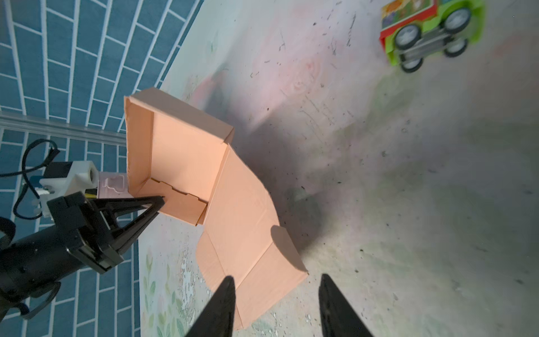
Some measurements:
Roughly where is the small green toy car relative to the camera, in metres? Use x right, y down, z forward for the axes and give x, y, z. 0.091, -0.084, 0.114
